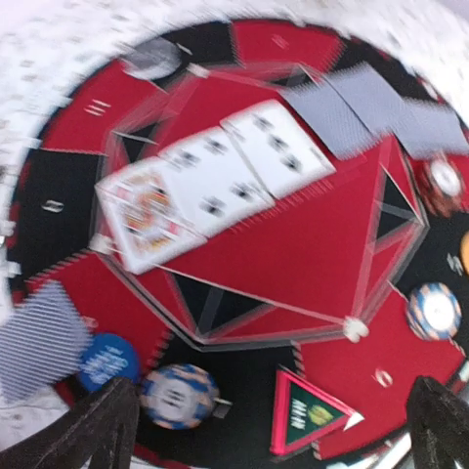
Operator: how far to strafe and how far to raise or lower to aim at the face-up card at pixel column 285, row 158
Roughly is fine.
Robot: Go 0.01 m to the right and 0.02 m up.
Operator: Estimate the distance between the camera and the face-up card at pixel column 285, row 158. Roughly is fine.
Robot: It's roughly 0.28 m from the lens.
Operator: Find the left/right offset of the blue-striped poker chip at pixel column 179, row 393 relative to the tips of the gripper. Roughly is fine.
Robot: For the blue-striped poker chip at pixel column 179, row 393: 0.06 m to the left.
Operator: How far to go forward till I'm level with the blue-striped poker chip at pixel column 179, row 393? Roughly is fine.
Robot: About 0.06 m along the axis.
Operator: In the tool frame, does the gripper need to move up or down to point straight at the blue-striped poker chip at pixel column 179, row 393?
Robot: In gripper coordinates, the vertical direction toward the blue-striped poker chip at pixel column 179, row 393 is down.
